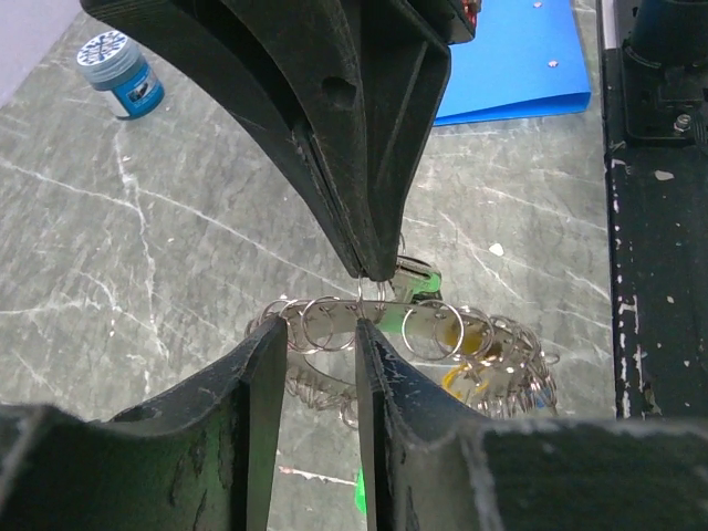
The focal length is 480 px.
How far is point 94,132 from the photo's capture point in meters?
0.532

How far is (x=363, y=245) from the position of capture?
0.156 meters

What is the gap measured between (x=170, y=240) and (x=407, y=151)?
1.018ft

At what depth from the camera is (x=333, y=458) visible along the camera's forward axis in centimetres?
29.0

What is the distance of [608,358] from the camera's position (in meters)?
0.289

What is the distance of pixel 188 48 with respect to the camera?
0.347ft

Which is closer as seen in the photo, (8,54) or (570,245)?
(570,245)

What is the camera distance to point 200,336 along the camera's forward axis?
35.7 centimetres

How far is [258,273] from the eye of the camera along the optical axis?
37.7 centimetres

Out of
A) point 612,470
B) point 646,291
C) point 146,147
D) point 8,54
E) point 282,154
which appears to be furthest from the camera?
point 8,54

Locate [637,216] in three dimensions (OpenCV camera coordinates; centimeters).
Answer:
(19.6, -3.4, 33.4)

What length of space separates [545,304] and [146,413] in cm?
28.7

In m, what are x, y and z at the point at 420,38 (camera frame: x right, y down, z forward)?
(0.019, -0.065, 0.136)

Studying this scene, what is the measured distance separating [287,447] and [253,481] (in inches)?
8.61

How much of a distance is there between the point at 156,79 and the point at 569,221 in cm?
45.8

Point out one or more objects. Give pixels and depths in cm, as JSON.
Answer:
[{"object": "blue sheet", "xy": [513, 66], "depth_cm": 41.4}, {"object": "small blue jar", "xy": [124, 75], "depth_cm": 49.1}]

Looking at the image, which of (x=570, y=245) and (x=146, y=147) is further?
(x=146, y=147)

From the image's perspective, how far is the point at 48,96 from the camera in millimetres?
598
